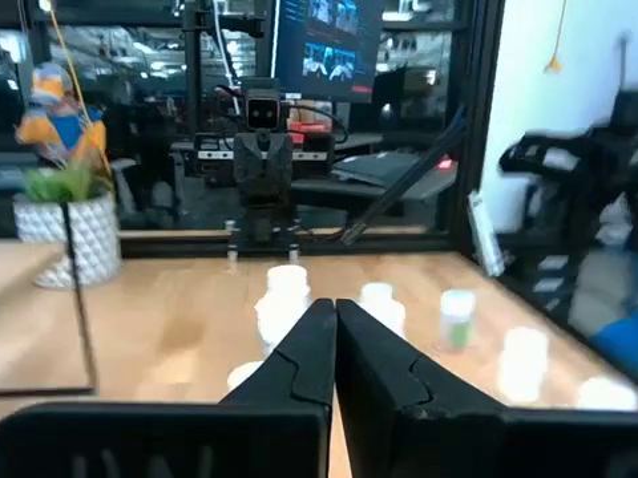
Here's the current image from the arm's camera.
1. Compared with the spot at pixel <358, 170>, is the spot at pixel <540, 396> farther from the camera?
no
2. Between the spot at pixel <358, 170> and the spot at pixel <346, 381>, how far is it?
approx 42.1 in
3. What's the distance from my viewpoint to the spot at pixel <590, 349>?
Looks like 19.4 in.
